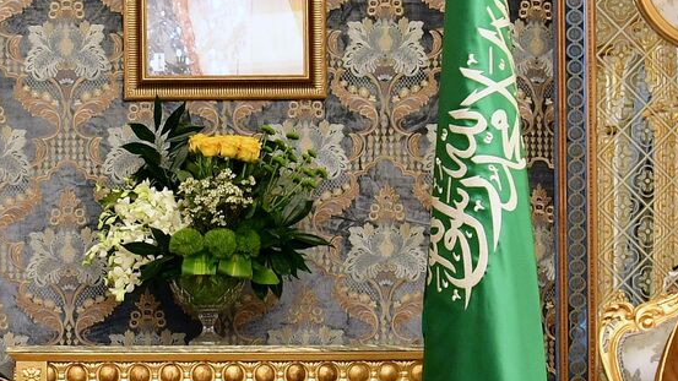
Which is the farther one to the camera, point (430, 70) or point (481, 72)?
point (430, 70)

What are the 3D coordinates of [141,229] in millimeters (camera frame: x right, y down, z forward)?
(-575, 115, 3922)

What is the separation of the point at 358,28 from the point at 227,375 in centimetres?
123

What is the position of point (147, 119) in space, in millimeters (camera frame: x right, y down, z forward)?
(-610, -227, 4297)

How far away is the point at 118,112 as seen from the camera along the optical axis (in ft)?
14.1

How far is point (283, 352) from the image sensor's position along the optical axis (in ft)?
12.4

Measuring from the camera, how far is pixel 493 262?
3216 mm

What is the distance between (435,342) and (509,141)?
522 mm

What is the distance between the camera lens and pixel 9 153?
4300mm

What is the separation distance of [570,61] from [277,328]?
1.26m

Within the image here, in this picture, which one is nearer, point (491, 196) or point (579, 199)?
point (491, 196)

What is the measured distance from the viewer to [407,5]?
434cm

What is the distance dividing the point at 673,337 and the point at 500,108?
2.26ft

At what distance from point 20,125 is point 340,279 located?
3.73ft

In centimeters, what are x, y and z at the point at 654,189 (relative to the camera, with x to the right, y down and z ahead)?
(100, 0, 424)

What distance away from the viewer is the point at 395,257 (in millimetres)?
4305

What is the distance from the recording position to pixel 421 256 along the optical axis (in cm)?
429

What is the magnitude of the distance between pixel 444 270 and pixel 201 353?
34.3 inches

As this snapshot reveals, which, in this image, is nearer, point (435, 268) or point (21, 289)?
point (435, 268)

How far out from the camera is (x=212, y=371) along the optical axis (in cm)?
382

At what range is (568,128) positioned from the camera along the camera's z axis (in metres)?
4.24
